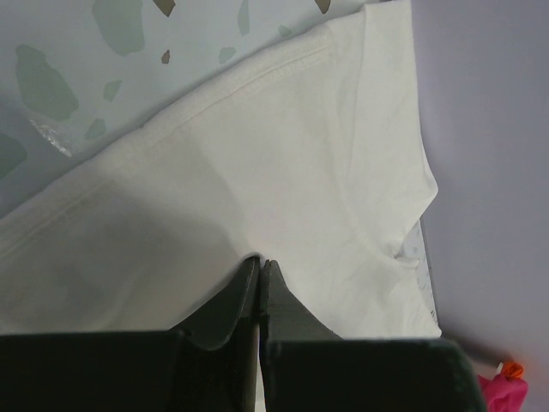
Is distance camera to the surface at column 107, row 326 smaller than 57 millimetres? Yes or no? no
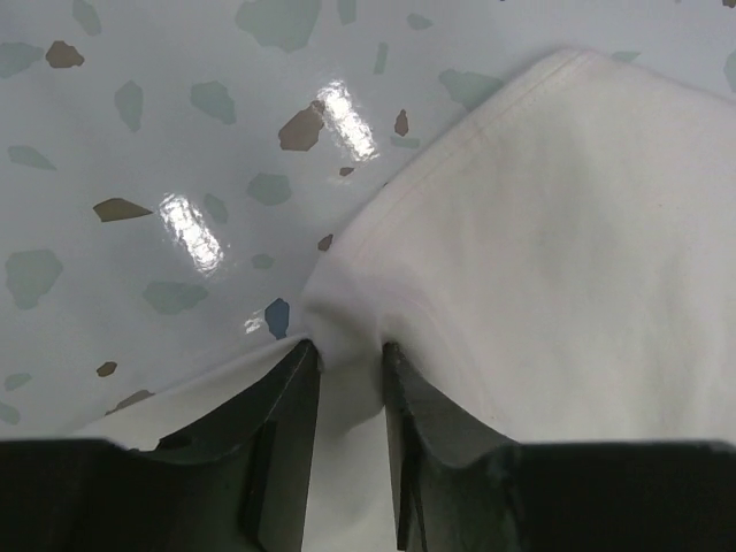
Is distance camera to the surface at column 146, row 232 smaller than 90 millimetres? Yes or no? no
